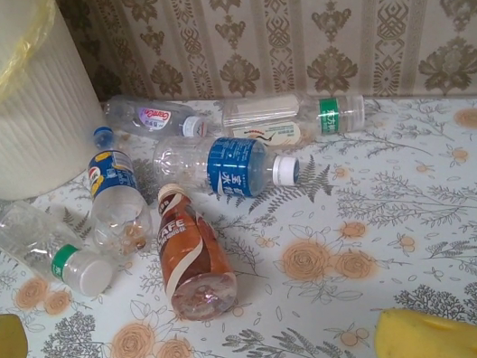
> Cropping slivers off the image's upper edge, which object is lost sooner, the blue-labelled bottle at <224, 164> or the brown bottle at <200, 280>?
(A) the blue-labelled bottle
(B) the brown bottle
A
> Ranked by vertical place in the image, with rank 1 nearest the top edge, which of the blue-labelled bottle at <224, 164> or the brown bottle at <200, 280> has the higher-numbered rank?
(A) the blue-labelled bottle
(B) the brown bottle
B
